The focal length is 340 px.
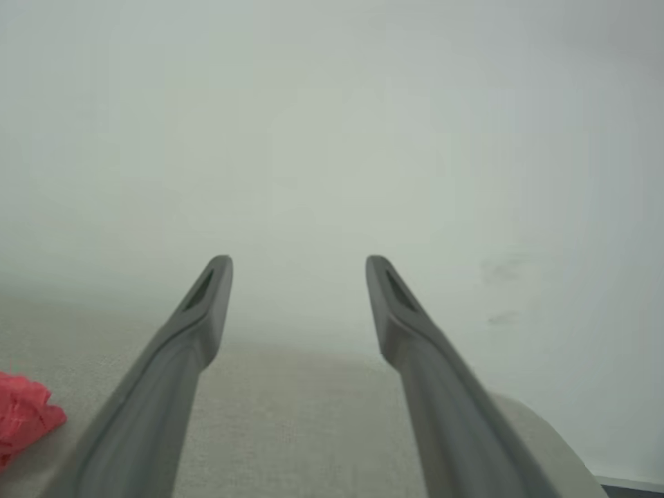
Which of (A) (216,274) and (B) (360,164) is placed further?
(B) (360,164)

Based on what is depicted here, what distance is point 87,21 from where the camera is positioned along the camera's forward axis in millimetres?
478

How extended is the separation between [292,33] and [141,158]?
0.320 meters

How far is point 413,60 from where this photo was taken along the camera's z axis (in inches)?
19.91

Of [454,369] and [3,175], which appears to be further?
[3,175]

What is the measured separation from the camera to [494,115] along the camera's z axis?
531 millimetres

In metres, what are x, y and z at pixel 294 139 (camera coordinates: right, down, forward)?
(-0.062, -0.177, 0.535)

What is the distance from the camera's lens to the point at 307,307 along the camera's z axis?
62.1 cm

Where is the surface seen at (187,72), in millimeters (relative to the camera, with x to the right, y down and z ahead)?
(-228, -280, 504)

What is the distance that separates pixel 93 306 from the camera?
621 millimetres

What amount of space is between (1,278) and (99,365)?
0.531 m

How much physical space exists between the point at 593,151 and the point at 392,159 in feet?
1.013

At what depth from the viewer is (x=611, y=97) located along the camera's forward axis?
0.527 m

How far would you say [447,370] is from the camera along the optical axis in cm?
7.1

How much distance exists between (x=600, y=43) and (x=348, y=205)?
1.421 feet

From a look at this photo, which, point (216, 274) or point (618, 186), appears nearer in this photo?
point (216, 274)

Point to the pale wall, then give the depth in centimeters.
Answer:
(298, 138), 53.5 centimeters

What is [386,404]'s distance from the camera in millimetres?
372
